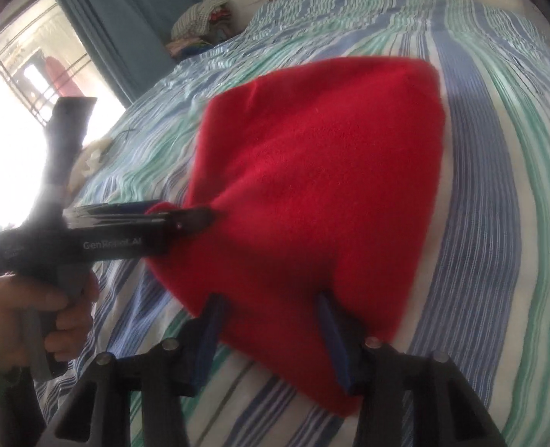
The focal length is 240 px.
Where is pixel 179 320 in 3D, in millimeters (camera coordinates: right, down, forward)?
(-63, 63, 136)

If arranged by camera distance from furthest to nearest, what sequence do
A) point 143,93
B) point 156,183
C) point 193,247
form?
1. point 143,93
2. point 156,183
3. point 193,247

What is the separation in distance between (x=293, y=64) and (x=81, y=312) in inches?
16.73

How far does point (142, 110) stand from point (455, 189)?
887 mm

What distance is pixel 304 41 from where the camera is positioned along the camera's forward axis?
43.0 cm

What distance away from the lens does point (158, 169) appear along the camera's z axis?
264 mm

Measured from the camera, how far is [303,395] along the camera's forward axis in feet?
0.281

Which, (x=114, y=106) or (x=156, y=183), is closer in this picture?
(x=156, y=183)

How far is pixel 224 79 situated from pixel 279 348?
0.495 meters

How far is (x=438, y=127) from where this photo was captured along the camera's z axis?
4.19 inches

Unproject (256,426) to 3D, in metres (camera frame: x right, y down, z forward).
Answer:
(-0.008, 0.096, 0.081)

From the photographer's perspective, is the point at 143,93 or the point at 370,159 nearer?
the point at 370,159

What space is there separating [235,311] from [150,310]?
8.4 centimetres

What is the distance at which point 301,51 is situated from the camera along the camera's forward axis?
14.48 inches

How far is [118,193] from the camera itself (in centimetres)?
28.5

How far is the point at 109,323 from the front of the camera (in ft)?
0.511

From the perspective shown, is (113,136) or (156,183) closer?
(156,183)

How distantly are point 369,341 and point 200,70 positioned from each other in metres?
0.846

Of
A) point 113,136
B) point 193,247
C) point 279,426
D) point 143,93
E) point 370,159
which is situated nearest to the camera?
point 279,426

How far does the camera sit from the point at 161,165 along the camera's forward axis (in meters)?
0.269

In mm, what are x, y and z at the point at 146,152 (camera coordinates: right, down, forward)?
(-207, -119, 327)

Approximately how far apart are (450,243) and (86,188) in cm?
65.3

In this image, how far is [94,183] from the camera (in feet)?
1.326
